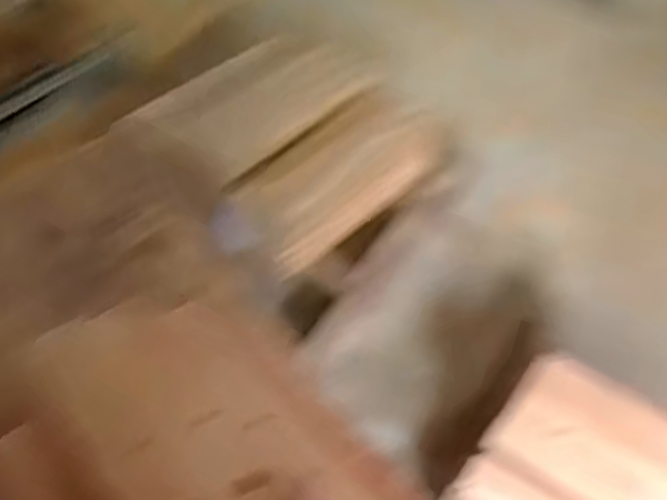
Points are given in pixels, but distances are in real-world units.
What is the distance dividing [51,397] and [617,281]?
153.6 centimetres

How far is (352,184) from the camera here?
5.694ft

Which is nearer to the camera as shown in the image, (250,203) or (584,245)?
(250,203)

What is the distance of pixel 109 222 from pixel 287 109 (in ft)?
3.04

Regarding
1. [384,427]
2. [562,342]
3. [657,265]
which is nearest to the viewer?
[384,427]

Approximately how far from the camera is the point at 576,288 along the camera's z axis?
70.30 inches

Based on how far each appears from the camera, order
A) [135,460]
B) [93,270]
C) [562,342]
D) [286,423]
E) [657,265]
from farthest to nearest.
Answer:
[657,265], [562,342], [93,270], [286,423], [135,460]

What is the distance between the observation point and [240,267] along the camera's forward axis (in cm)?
158.8

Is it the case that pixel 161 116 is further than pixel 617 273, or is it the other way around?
pixel 617 273

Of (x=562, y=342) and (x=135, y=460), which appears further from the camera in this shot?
(x=562, y=342)

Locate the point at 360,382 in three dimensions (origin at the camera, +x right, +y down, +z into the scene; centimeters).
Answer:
(5.7, 28.1, 156.4)

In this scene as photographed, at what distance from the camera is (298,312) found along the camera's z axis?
1699 millimetres

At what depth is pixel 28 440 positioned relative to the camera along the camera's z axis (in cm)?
63.4

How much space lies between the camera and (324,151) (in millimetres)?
1722

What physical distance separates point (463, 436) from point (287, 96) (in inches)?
35.03

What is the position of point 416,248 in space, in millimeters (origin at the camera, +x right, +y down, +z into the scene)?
(198, -2, 1748)

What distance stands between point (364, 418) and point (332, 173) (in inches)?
22.18

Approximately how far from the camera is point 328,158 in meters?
1.72

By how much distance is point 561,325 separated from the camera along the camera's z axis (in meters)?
1.73

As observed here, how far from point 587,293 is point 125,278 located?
1230mm

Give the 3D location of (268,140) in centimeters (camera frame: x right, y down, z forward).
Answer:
(-14.8, -24.8, 167.4)

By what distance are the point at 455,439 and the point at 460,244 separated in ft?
1.57

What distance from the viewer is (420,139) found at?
183.0 centimetres
